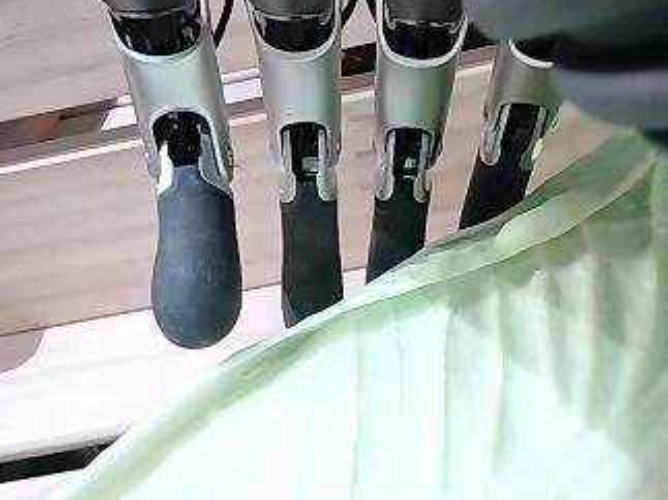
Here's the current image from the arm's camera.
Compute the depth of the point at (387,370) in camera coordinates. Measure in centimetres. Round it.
12 cm.
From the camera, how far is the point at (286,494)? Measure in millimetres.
104 mm.
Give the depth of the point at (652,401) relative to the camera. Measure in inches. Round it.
4 in.
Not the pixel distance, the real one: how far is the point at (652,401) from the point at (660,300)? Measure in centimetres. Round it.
2 cm.
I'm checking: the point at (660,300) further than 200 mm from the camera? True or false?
False.
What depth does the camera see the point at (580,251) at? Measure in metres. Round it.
0.13 m.
